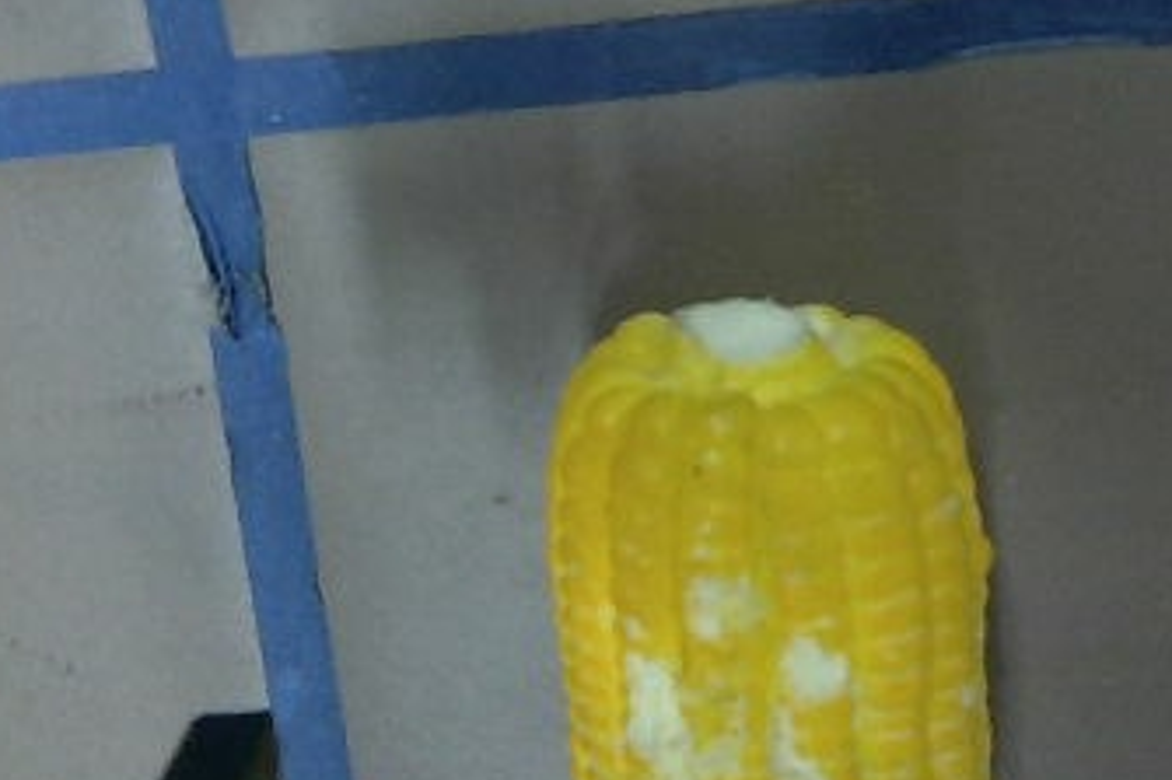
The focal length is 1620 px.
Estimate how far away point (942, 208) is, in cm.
20.8
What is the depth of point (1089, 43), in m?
0.202
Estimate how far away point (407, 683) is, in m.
0.227
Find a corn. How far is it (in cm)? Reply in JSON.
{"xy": [771, 557], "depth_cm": 16.9}
